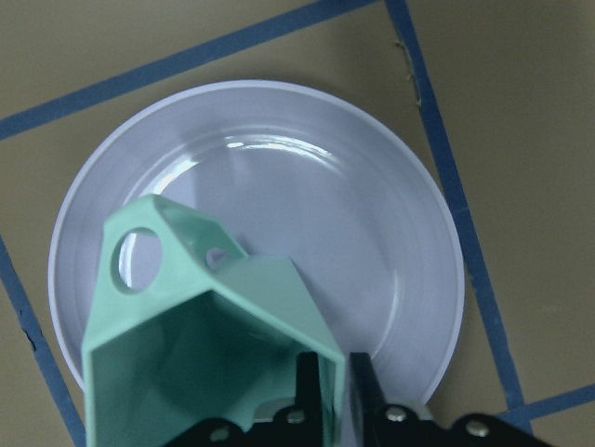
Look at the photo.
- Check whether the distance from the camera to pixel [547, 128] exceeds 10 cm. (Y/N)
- Y.
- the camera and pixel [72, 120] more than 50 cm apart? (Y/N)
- N.
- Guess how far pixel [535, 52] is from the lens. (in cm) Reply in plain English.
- Its depth is about 21.3 cm.
